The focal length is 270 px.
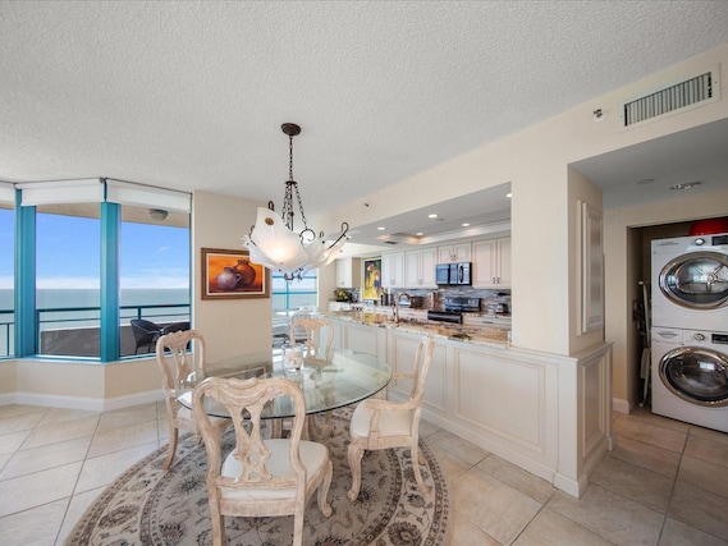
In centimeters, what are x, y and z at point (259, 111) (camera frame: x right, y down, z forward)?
(-72, -110, 184)

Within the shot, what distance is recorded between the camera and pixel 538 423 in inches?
83.2

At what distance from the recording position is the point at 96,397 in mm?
3080

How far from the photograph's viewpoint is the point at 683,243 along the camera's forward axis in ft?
9.42

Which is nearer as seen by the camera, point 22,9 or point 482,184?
point 22,9

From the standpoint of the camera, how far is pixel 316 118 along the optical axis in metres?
1.93

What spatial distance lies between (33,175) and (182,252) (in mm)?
1641

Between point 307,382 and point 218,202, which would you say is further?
point 218,202

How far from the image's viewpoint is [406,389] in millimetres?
3374

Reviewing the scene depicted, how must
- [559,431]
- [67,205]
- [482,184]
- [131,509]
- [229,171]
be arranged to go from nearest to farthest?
[131,509] < [559,431] < [482,184] < [229,171] < [67,205]

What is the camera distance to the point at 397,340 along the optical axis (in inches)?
133

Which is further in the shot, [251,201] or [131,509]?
[251,201]

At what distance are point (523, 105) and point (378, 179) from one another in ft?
5.16

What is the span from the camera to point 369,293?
6.72 m

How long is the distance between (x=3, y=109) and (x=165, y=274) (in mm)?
2656

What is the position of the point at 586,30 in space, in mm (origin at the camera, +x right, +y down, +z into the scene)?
(1015, -1115, 1285)

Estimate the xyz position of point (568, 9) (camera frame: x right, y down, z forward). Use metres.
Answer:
(0.86, -1.12, 1.18)

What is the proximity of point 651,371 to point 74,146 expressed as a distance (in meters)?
6.13

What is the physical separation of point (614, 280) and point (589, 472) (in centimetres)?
222

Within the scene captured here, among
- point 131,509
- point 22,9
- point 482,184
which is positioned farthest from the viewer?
point 482,184

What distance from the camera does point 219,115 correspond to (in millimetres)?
1879

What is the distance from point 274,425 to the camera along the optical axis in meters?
2.12

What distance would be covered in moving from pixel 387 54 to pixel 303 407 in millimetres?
1747
